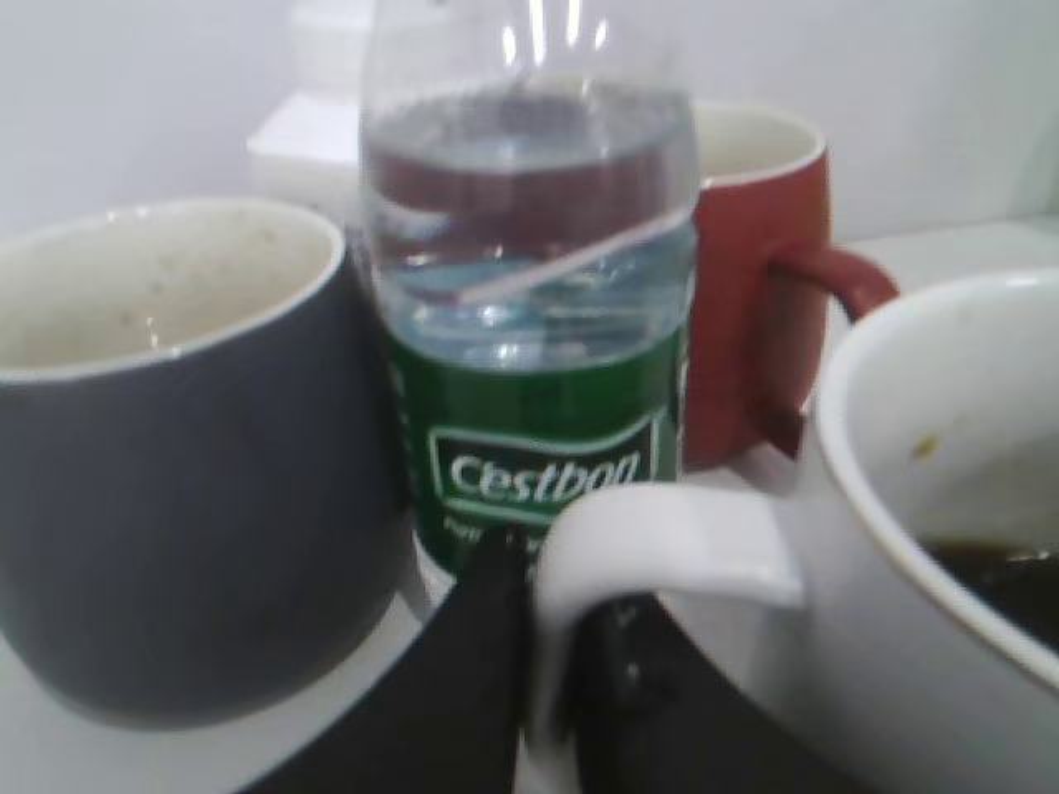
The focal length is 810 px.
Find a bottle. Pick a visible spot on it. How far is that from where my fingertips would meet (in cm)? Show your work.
Where the fingertips would meet: at (548, 607), depth ≈ 12.0 cm
Bottle: at (531, 153), depth ≈ 12.1 cm
Ahead = object depth - fingertip depth = 12.1 - 12.0 = 0.1 cm
Right of the fingertips ≈ -0.2 cm
Down from the fingertips ≈ -6.7 cm
Total distance = √(ahead² + right² + down²) = √(0.1² + (-0.2)² + (-6.7)²) = 6.7 cm
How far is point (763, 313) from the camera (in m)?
0.204
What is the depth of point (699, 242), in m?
0.193
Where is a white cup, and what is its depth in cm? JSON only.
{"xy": [896, 670], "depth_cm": 7.4}
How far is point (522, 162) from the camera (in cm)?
12.0
